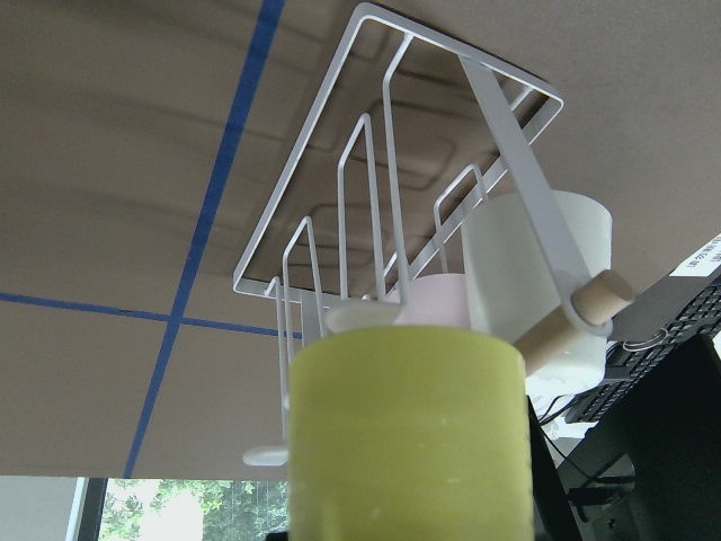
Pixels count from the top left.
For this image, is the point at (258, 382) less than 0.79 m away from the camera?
Yes.
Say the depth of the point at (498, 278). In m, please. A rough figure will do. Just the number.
0.24
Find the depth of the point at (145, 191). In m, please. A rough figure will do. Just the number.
0.33
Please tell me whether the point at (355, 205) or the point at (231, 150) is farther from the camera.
point at (355, 205)
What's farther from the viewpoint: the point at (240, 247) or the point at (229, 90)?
point at (240, 247)
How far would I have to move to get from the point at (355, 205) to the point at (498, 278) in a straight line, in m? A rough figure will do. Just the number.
0.15
